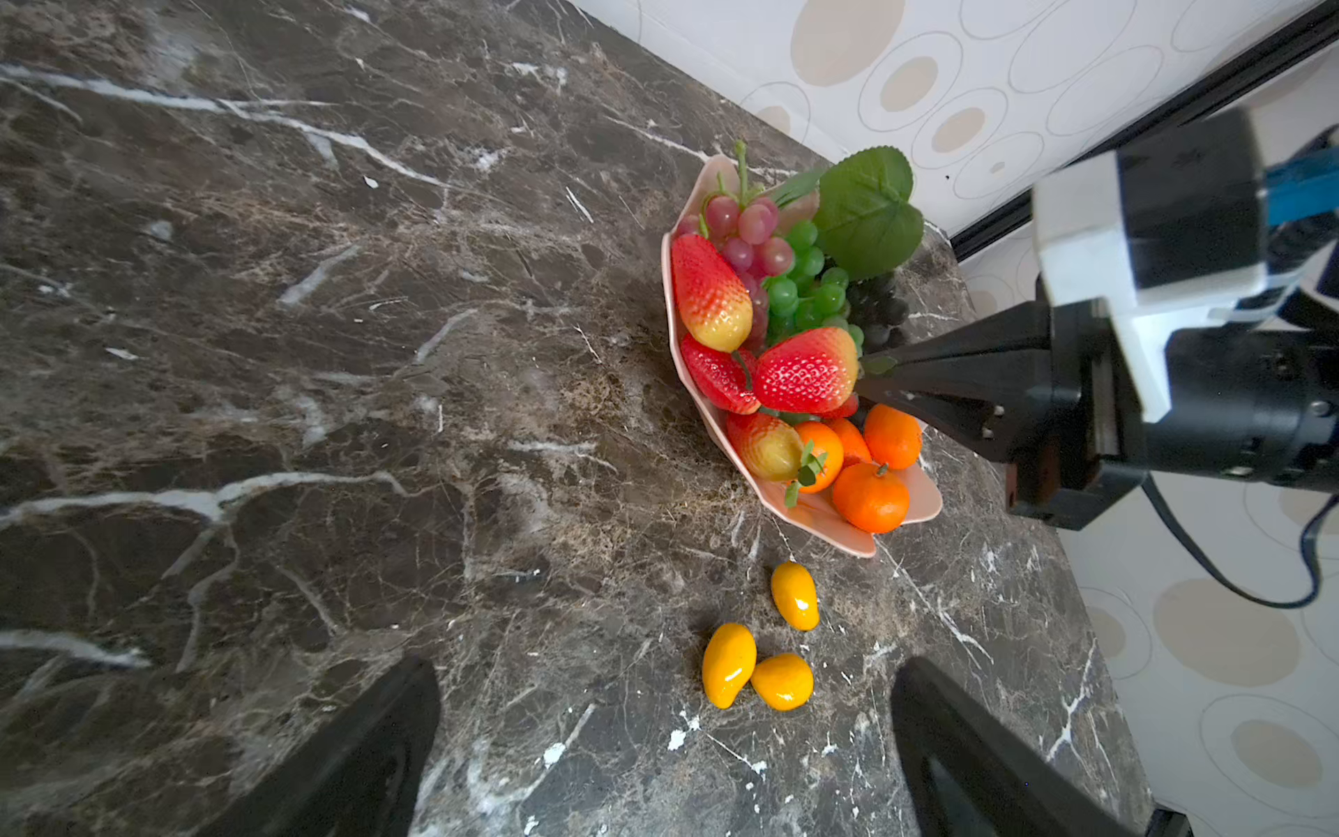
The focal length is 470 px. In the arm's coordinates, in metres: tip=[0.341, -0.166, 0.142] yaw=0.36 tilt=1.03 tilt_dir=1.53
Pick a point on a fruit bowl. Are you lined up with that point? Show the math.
Fruit bowl: at (811, 515)
Going straight down, the gripper lands at: (482, 674)
Gap right in the image ~ 0.159 m
Gap up in the image ~ 0.074 m
Image right, in the arm's axes = (cos(yaw), sin(yaw)) = (cos(0.36), sin(0.36)) = (0.936, 0.352)
Image up, in the arm's axes = (-sin(yaw), cos(yaw)) = (-0.352, 0.936)
Move = gap right * image right + gap up * image up = 0.159 * (0.936, 0.352) + 0.074 * (-0.352, 0.936) = (0.123, 0.125) m
Target = tip + move = (0.341, -0.166) + (0.123, 0.125) = (0.464, -0.041) m
Length of the move = sqrt(0.123**2 + 0.125**2) = 0.175 m
Lined up (within 0.02 m)? 0.175 >= 0.02, so no
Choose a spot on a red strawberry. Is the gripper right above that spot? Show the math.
Red strawberry: at (806, 367)
Going straight down, the gripper lands at: (482, 674)
Gap right in the image ~ 0.101 m
Gap up in the image ~ 0.118 m
Image right, in the arm's axes = (cos(yaw), sin(yaw)) = (cos(0.36), sin(0.36)) = (0.936, 0.352)
Image up, in the arm's axes = (-sin(yaw), cos(yaw)) = (-0.352, 0.936)
Move = gap right * image right + gap up * image up = 0.101 * (0.936, 0.352) + 0.118 * (-0.352, 0.936) = (0.053, 0.146) m
Target = tip + move = (0.341, -0.166) + (0.053, 0.146) = (0.394, -0.020) m
Length of the move = sqrt(0.053**2 + 0.146**2) = 0.155 m
Lined up (within 0.02 m)? 0.155 >= 0.02, so no
